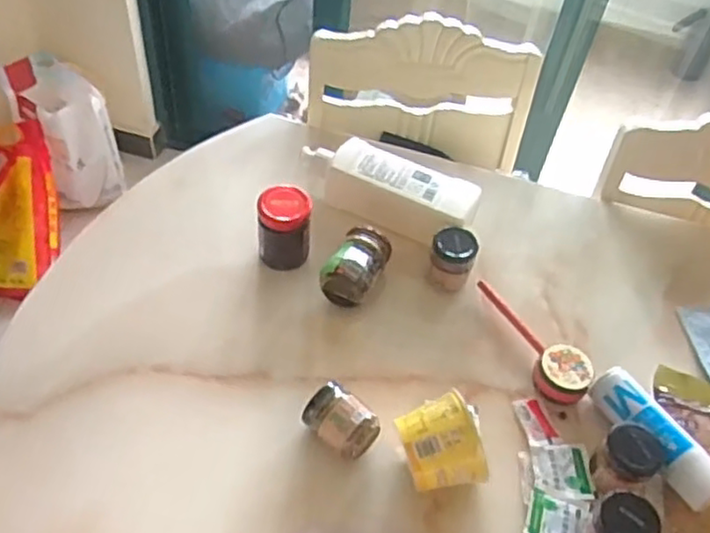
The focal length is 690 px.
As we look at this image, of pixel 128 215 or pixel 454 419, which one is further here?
pixel 128 215

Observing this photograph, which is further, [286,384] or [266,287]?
[266,287]

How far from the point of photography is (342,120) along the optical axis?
1.149 m

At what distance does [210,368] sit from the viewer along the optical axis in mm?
829

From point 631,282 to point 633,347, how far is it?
10.8 centimetres

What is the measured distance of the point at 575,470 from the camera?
760 mm

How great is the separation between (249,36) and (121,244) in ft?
4.231

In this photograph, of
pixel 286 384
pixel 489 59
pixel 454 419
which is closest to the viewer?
pixel 454 419

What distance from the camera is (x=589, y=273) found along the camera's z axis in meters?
0.942

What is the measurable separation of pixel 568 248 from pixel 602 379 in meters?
0.238

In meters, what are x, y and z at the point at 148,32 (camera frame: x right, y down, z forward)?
(-0.563, -0.634, 1.875)

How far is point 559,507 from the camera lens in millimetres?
729

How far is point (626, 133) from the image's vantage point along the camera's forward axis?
991mm

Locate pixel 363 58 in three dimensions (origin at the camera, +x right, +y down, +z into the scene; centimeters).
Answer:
(1.3, -32.9, 109.2)

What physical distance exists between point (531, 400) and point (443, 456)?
187 mm

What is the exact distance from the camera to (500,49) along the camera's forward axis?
3.477ft

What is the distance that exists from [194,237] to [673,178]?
0.698m

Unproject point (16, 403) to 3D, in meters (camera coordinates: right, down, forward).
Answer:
(-0.364, 0.147, 0.740)

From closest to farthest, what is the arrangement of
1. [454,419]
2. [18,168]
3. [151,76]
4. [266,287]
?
[454,419], [266,287], [18,168], [151,76]

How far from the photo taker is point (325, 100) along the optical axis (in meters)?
1.135

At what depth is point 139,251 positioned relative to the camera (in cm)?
91.4

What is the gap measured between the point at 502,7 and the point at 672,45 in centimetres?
85.1

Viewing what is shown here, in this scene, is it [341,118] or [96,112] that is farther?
[96,112]
